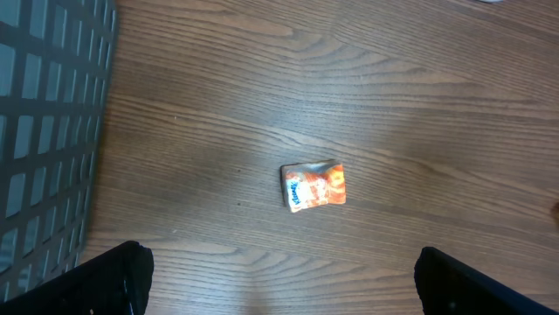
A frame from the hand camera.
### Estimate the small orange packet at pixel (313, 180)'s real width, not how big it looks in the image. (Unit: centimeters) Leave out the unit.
7.4

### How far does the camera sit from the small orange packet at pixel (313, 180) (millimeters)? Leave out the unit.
341

